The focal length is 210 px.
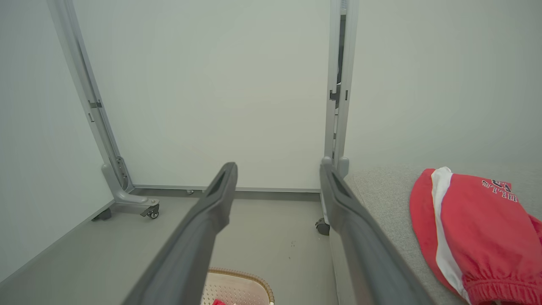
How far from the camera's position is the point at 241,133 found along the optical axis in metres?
0.86

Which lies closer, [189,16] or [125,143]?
[189,16]

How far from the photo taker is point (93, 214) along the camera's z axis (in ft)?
2.71

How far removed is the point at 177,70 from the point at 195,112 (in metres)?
0.17

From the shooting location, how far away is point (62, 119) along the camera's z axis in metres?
0.70

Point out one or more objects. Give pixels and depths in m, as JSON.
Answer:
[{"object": "red garment", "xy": [474, 225], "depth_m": 0.240}]

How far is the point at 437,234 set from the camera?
0.918 ft

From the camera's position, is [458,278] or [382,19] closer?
[458,278]

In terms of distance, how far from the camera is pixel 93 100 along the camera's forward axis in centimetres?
85.3

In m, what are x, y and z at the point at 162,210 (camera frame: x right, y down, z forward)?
(-0.503, 0.272, 0.968)

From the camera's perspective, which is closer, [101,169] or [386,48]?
[386,48]

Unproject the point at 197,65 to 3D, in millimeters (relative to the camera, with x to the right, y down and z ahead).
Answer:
(-271, -328, 780)

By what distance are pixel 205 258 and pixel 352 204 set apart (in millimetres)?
58

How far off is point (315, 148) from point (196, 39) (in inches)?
23.81

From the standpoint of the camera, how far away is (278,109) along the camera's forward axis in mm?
804

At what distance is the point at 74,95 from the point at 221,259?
795 mm

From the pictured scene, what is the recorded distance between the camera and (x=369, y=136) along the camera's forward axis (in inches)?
31.23

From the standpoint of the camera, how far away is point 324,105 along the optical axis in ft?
2.54
